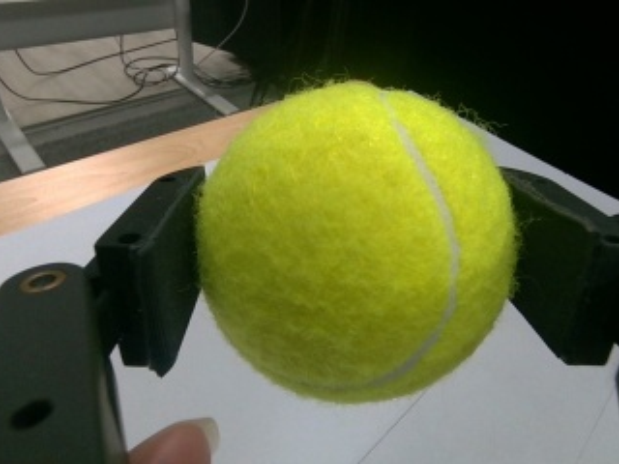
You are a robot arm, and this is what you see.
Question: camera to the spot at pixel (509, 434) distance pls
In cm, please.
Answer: 26.5 cm

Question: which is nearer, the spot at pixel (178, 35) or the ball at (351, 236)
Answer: the ball at (351, 236)

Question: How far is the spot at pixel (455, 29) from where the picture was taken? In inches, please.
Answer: 44.7 in

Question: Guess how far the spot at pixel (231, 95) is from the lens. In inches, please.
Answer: 79.2 in

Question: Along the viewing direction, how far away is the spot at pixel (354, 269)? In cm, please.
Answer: 7.4 cm

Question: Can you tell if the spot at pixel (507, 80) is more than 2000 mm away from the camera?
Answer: no

